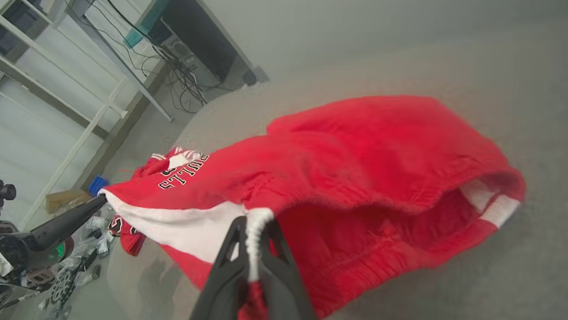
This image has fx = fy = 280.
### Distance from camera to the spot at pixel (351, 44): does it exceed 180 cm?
no

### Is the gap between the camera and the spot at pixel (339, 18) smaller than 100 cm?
yes

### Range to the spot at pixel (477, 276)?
20.7 cm

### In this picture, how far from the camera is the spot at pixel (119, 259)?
53.3 cm

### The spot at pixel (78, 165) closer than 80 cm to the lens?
no

